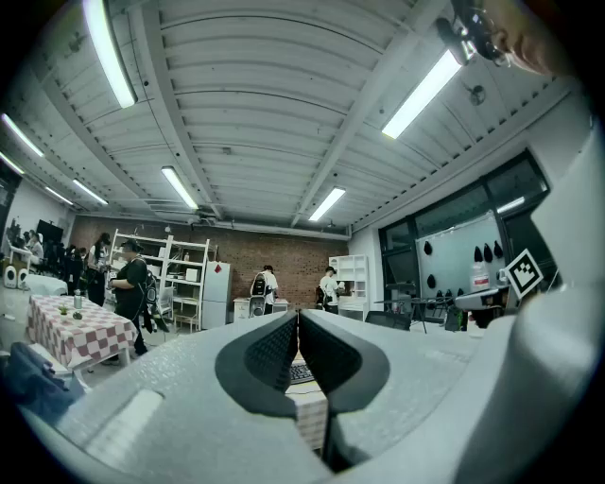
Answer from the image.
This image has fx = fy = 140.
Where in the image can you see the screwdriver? I'd need a view that shows the screwdriver, and this one doesn't.
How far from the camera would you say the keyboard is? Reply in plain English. 0.61 m or so.
